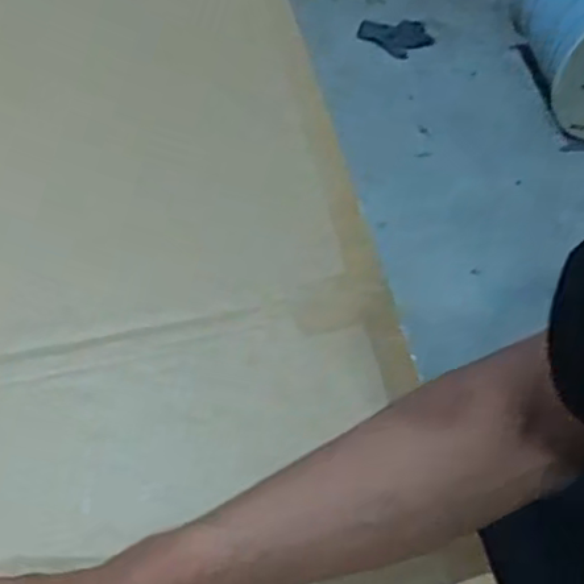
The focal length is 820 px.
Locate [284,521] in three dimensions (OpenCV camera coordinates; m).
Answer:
(-0.004, 0.118, 0.413)

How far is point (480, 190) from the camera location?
1.652 meters

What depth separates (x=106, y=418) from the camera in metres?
0.528

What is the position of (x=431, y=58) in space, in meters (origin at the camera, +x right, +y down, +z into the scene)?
(0.306, -0.508, 1.839)

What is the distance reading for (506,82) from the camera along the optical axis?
1759 mm

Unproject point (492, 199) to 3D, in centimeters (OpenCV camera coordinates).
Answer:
(39.4, -17.9, 163.1)

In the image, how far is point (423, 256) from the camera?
61.91 inches

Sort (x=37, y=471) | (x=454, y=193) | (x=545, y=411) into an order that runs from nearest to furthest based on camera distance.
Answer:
(x=545, y=411), (x=37, y=471), (x=454, y=193)

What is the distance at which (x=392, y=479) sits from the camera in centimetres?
41.8

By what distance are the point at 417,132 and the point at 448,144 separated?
2.74 inches

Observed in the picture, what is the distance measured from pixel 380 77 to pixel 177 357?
1.392m

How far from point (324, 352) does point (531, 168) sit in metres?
1.248

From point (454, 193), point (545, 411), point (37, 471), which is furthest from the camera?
point (454, 193)

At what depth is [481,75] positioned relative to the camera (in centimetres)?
177.1

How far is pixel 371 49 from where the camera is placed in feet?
6.107

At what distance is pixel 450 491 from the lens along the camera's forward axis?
1.375 ft

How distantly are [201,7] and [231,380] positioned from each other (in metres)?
0.686

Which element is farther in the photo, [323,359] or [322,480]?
[323,359]

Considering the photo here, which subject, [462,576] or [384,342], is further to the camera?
[384,342]

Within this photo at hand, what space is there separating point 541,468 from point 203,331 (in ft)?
0.775

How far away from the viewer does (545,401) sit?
0.420m

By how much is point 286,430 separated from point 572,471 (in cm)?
17.8
